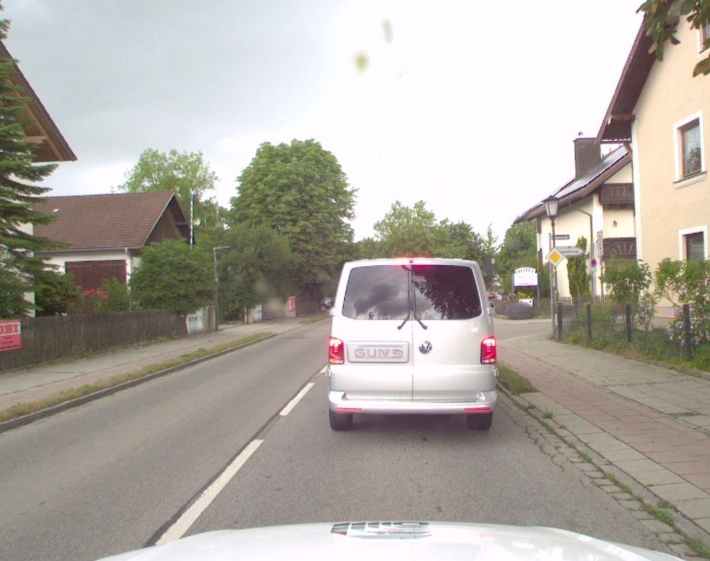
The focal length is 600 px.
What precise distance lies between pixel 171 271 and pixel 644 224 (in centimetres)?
1607

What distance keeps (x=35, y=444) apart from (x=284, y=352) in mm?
10787

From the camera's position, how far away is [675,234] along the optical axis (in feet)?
52.3

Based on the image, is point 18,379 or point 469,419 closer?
point 469,419

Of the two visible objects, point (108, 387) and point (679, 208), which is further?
point (679, 208)

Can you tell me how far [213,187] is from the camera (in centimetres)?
4654

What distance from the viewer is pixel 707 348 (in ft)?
31.7

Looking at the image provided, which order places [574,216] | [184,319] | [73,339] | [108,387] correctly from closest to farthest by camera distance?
[108,387]
[73,339]
[184,319]
[574,216]

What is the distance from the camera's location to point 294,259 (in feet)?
146

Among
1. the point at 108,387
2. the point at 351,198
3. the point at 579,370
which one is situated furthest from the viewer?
the point at 351,198

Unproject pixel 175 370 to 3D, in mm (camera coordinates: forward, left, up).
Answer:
(13111, 3903, -1941)

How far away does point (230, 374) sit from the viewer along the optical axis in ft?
40.3

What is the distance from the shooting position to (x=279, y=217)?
47578 mm

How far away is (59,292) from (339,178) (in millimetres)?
37370

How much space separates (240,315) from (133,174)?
16763mm

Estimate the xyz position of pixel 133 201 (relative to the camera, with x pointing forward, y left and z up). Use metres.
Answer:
(41.37, 15.07, 5.25)

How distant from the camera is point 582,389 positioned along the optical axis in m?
9.05

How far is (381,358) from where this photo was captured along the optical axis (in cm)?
620

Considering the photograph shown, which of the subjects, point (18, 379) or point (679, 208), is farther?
point (679, 208)

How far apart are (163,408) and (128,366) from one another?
5.68 meters

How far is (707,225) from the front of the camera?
47.6 feet

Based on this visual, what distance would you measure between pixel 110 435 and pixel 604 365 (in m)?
8.78

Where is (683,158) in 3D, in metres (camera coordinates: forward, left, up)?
(15.58, -8.66, 3.16)
